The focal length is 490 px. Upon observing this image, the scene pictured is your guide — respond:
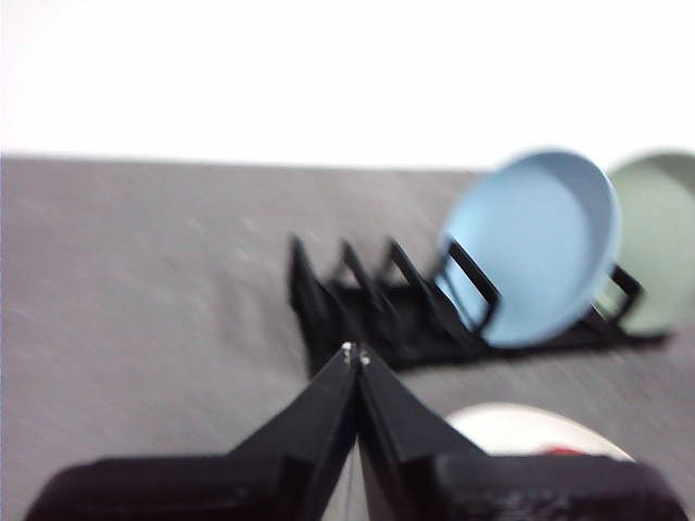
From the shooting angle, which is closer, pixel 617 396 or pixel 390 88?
pixel 617 396

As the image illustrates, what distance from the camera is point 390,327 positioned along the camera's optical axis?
1.562ft

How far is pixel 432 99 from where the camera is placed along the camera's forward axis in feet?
2.73

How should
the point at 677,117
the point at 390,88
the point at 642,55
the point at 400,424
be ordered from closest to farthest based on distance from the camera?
the point at 400,424 < the point at 390,88 < the point at 642,55 < the point at 677,117

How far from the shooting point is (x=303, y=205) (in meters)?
0.71

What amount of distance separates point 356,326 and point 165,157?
1.559 feet

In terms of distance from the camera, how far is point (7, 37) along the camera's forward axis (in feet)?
2.06

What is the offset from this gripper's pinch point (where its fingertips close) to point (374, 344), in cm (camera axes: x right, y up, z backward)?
(1.7, -5.0, -32.3)

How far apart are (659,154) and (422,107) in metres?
0.40

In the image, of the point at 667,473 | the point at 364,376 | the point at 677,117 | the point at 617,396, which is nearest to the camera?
the point at 364,376

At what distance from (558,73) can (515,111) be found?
0.302 feet

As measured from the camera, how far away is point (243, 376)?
1.404ft

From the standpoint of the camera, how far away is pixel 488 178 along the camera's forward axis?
1.777 ft

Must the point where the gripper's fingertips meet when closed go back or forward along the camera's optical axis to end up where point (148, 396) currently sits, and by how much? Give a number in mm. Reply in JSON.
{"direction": "forward", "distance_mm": 262}

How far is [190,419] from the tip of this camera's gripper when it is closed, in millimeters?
297

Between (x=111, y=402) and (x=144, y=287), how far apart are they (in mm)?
149

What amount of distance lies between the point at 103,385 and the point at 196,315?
108 millimetres

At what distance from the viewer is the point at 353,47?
75.2 cm

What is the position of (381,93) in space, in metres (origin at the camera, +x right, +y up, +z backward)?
(0.042, 0.273, -0.805)

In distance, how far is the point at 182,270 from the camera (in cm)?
53.9

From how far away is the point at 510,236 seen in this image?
1.702ft

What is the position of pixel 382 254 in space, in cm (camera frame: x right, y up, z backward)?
(3.5, 0.9, -63.2)

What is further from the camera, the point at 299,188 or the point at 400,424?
the point at 299,188

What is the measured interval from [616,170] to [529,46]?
35.3 cm

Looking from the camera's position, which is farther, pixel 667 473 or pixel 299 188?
pixel 299 188

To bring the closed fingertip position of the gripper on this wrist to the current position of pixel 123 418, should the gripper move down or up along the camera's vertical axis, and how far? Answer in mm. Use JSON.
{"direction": "down", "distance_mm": 92}

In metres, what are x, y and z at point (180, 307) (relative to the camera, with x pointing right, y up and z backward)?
(-0.173, -0.046, -0.489)
